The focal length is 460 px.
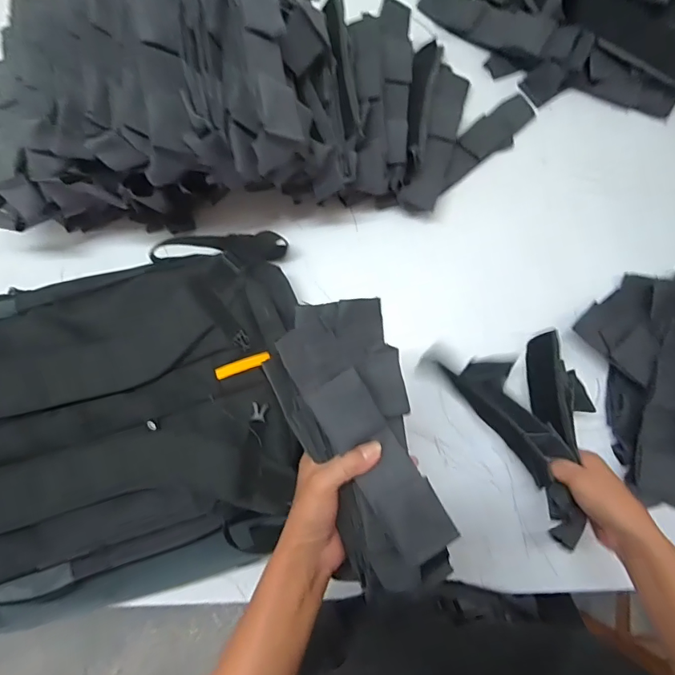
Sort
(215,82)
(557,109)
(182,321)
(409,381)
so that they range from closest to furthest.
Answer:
(215,82) < (182,321) < (409,381) < (557,109)

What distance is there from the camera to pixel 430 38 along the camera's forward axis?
2.064 feet

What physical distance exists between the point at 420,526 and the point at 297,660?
0.13 metres

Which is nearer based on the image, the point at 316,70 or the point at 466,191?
the point at 316,70

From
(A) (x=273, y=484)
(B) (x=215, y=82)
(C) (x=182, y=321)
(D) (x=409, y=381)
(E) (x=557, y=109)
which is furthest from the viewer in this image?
(E) (x=557, y=109)

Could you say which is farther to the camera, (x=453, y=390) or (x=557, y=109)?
(x=557, y=109)

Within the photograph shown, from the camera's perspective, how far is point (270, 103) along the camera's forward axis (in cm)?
40.8

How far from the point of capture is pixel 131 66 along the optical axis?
419 millimetres

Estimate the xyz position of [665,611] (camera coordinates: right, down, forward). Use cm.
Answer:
(26.3, 21.9, 36.7)

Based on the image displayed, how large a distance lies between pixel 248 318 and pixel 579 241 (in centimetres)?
42.6

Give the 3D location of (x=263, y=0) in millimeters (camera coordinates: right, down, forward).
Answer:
(-68, -308, 419)

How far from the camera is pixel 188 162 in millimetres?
437

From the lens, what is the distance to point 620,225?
59.0 centimetres

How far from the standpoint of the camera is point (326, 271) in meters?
0.59

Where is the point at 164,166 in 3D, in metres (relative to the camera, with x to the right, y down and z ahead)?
(-0.161, -0.160, 0.427)

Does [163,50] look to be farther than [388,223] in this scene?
No

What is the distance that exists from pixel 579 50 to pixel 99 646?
1.81 meters

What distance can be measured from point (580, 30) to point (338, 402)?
1.850ft

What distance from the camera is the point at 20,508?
487mm

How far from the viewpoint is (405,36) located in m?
0.56

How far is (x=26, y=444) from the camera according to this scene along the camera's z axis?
0.51 meters

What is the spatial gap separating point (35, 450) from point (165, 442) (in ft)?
0.48

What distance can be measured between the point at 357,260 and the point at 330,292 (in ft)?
0.17
